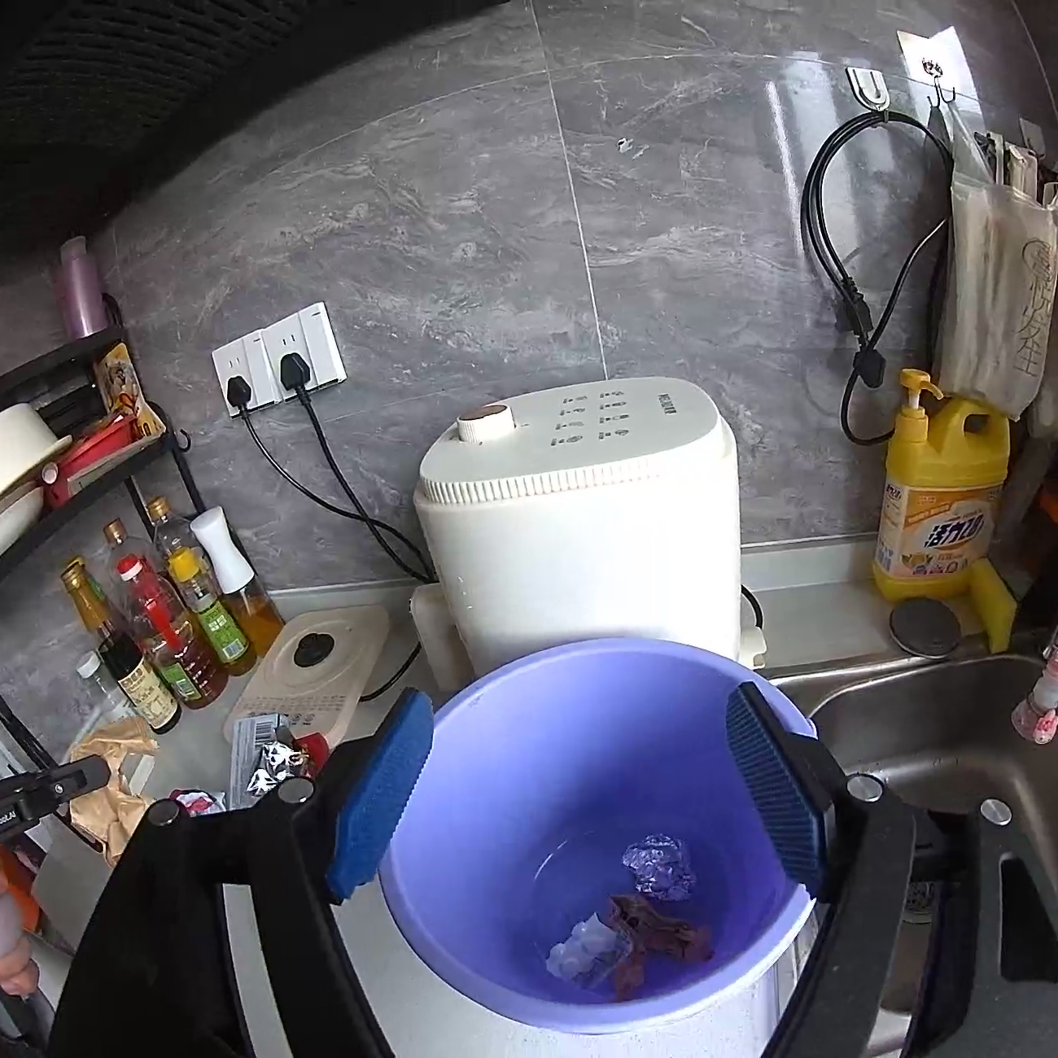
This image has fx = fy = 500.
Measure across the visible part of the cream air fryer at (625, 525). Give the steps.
Physical size ≈ 18.1 cm
Edge pixels: (429, 543), (738, 516)
Apparent size = √((738 − 429)² + (543 − 516)²) = 310 px
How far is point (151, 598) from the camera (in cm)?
44.1
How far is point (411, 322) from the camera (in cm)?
42.2
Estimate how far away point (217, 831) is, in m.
0.06
